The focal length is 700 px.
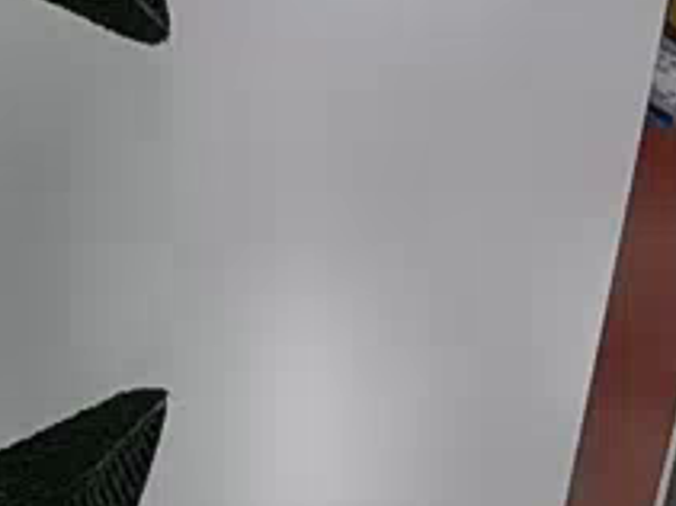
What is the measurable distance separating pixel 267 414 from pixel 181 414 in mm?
49

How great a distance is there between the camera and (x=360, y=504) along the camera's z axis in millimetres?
435

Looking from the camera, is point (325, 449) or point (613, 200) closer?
point (325, 449)

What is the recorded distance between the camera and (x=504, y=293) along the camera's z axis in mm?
467

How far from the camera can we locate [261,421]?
368 mm

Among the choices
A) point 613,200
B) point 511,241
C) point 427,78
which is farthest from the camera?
point 613,200

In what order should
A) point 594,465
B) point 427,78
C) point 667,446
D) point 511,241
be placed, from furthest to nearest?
1. point 667,446
2. point 594,465
3. point 511,241
4. point 427,78

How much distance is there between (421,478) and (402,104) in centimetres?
25.2

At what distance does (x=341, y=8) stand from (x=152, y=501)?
0.810ft

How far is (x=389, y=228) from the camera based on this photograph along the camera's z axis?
38.5 cm

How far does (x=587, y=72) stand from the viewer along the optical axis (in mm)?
456

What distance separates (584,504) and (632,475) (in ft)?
1.179

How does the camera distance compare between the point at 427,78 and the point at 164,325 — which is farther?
the point at 427,78

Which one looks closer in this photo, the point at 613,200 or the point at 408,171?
the point at 408,171

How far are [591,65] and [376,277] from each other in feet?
0.718

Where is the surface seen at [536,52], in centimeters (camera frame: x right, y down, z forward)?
(12.5, -12.6, 41.8)

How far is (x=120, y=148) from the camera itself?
0.935 ft

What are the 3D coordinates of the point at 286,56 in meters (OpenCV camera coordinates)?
(-0.022, -0.089, 0.317)

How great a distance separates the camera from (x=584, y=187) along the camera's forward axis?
492 mm

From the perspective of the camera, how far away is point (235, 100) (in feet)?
1.012

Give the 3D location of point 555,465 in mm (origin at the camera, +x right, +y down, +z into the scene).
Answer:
(186, 182, 579)

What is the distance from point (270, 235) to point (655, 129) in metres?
2.130

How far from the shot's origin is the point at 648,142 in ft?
6.972
